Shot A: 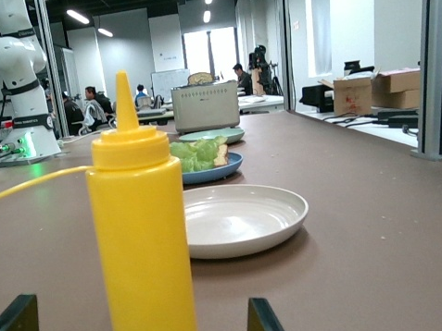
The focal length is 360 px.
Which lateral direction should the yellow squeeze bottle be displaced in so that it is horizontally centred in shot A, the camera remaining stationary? right
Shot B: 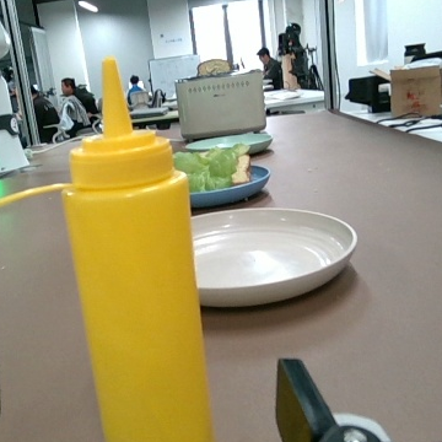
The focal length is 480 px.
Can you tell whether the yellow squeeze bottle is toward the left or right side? left
